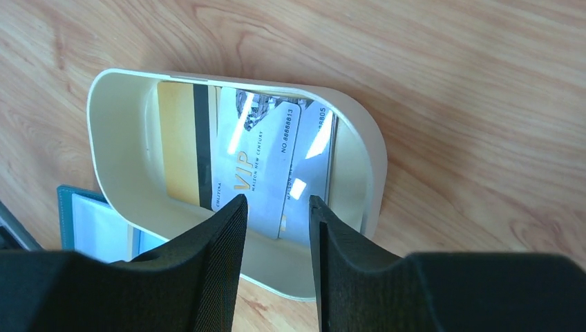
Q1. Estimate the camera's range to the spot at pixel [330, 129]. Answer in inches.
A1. Around 6.1 inches

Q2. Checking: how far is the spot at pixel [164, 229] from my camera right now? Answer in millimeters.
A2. Around 201 millimeters

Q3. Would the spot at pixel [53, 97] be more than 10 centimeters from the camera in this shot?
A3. Yes

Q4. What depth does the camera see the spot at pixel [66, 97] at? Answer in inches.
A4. Around 11.1 inches

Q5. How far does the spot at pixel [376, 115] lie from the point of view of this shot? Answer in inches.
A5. Around 5.8 inches

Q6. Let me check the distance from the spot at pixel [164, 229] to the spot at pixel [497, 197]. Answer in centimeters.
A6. Around 19.4 centimeters

